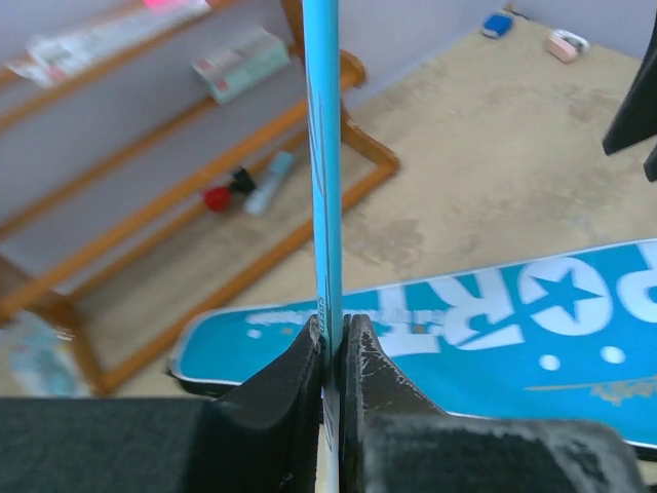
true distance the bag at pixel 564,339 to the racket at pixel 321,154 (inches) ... 17.1
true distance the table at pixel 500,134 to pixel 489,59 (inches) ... 7.9
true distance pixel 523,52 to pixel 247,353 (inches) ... 27.1
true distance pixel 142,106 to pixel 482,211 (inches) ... 18.1
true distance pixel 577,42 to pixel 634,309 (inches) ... 19.8
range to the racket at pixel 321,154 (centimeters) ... 9.7
